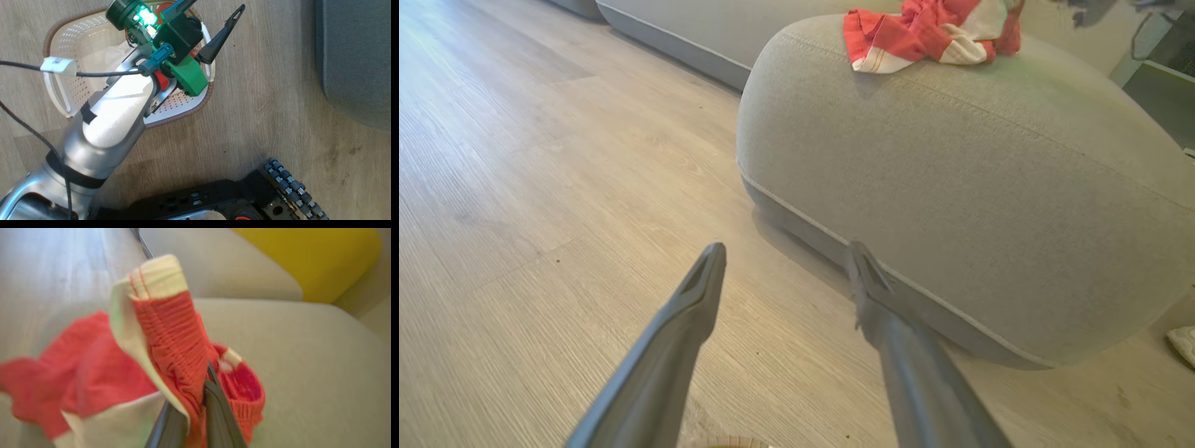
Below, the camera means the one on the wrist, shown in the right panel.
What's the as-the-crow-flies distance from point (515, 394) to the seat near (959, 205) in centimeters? 54.1 centimeters
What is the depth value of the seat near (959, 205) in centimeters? 33.2 centimeters
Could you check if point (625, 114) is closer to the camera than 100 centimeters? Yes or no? yes
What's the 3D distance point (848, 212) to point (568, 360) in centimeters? 40.2 centimeters
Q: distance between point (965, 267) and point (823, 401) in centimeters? 24.8 centimeters
